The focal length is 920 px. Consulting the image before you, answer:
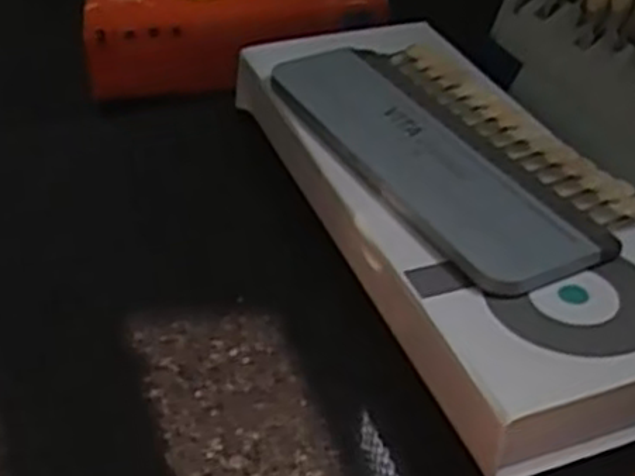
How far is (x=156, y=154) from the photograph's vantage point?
0.411 m

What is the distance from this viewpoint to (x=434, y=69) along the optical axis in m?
0.359

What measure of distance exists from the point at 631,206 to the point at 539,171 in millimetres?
34

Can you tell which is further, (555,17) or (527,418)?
(555,17)

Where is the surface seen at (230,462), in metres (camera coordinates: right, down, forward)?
(-0.024, 0.061, 0.251)

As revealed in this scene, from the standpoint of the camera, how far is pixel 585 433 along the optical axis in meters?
0.252

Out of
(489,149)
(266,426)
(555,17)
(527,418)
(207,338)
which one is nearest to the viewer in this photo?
(527,418)

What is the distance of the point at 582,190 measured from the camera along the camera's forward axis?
11.84 inches

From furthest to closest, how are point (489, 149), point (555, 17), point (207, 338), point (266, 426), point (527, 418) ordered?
point (555, 17) → point (489, 149) → point (207, 338) → point (266, 426) → point (527, 418)

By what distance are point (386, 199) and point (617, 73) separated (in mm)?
102

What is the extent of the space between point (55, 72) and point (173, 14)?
1.286ft

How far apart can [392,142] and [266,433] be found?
11.3cm

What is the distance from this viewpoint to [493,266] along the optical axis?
0.270 m

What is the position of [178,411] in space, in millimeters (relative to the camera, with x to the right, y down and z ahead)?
(-40, 50, 265)

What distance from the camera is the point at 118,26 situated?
512 millimetres

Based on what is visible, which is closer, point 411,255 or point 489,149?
point 411,255

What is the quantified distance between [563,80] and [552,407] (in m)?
0.161

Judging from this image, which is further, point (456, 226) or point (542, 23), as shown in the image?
point (542, 23)

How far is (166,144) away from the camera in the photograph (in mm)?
410

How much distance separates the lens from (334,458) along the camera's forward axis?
25.2cm

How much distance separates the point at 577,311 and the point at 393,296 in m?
0.053

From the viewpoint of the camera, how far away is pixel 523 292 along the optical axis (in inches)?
10.49

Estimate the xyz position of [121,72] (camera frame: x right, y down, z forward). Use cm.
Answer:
(-11.3, -9.6, 53.0)
